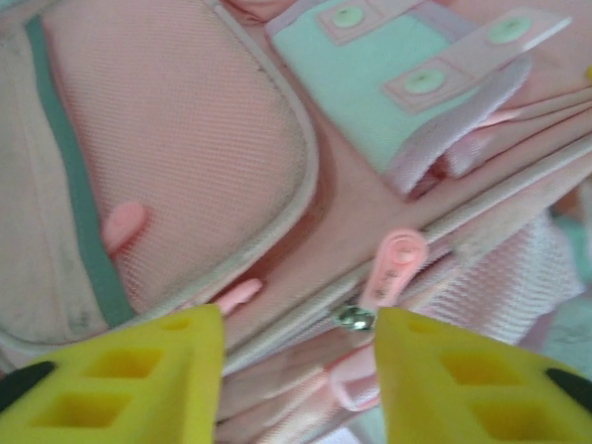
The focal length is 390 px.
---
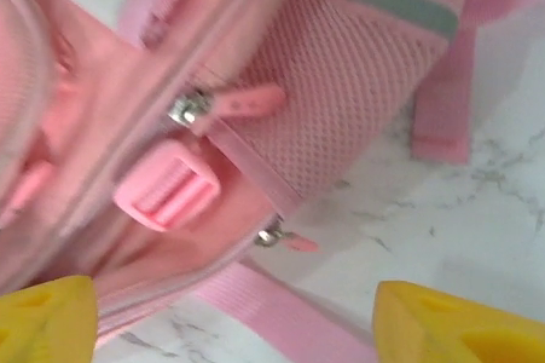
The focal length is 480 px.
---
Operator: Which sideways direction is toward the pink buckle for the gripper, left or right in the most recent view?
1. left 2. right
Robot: 1.
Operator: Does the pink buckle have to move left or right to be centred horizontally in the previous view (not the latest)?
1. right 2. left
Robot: 2.
